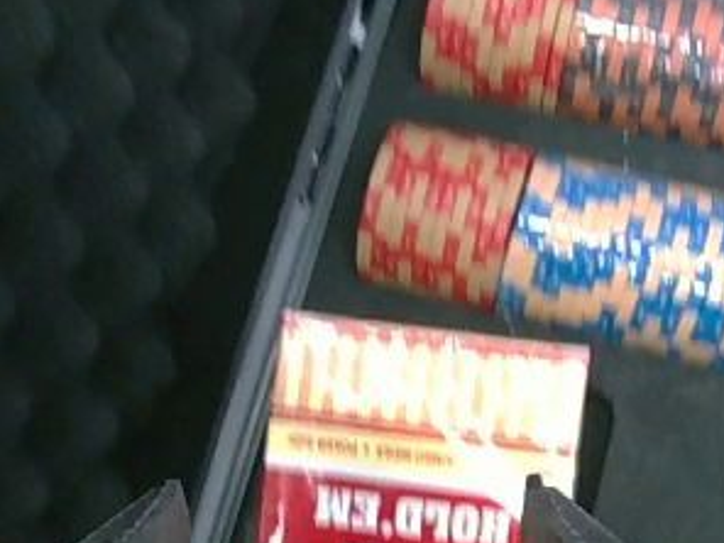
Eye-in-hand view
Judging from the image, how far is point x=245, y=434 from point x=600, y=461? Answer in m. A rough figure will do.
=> 0.08
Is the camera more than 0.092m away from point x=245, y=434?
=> yes
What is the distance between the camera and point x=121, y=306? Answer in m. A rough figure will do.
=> 0.21
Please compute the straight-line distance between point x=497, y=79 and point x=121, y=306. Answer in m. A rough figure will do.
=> 0.10
